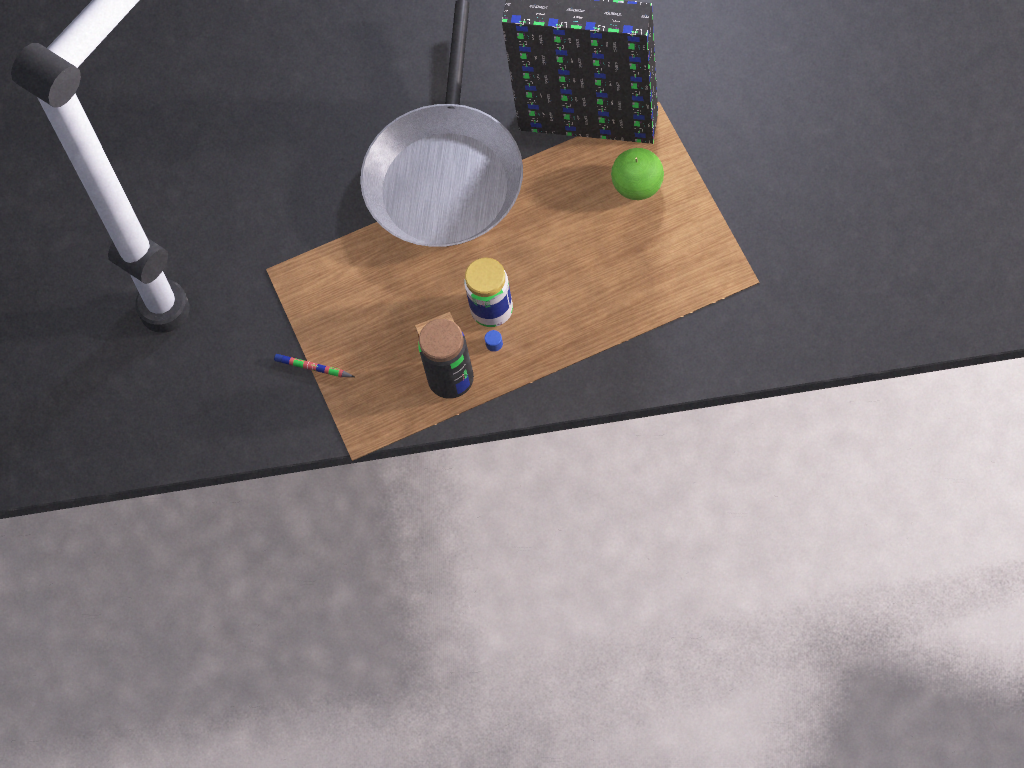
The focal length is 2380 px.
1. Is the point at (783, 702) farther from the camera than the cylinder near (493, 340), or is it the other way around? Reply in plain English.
I think the point at (783, 702).
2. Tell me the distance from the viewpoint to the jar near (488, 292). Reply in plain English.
Around 3.33 m.
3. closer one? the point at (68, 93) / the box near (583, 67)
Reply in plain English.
The point at (68, 93), I think.
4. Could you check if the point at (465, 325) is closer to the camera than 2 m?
No.
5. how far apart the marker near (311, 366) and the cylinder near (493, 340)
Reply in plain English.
They're about 0.26 m apart.
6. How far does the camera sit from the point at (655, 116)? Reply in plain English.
The camera is 3.52 m from the point at (655, 116).
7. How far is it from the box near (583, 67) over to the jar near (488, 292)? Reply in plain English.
They're about 0.35 m apart.
